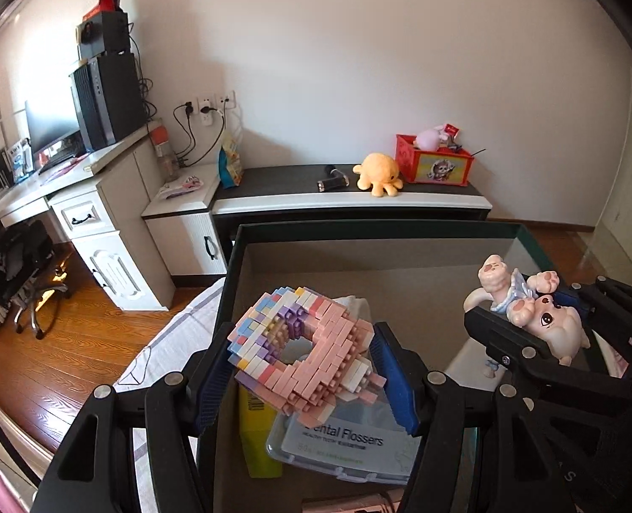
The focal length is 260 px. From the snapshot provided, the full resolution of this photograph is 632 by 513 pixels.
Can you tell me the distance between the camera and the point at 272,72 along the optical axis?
88.6 cm

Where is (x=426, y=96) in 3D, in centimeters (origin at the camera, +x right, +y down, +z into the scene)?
(53.3, -75.5, 98.6)

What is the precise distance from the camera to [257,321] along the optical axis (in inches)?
3.96

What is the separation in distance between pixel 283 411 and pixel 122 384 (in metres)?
0.17

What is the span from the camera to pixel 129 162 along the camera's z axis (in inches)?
29.51

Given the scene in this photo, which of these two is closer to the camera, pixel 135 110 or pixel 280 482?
pixel 280 482

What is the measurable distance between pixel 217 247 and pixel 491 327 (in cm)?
101.3

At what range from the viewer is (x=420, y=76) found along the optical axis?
91.7 centimetres

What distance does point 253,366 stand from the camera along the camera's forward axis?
3.38 inches

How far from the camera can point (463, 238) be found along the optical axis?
0.714 feet

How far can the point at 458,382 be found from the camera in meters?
0.13

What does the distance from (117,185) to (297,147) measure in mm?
794

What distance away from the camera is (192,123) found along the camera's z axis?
38.16 inches

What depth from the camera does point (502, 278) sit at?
103 mm

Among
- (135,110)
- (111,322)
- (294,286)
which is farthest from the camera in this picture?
(111,322)

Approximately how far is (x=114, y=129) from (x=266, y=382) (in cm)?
106.4

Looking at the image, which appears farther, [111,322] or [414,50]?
[111,322]

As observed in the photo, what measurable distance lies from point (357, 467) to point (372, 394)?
49 mm

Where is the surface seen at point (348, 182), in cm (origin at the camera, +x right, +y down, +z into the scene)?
(12.8, -29.1, 98.9)

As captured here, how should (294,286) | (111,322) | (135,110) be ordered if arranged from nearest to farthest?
(294,286), (135,110), (111,322)

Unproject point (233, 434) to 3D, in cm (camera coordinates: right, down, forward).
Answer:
(-4.7, 10.6, 12.2)

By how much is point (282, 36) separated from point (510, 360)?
1196 mm

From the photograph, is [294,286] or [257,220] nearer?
[294,286]
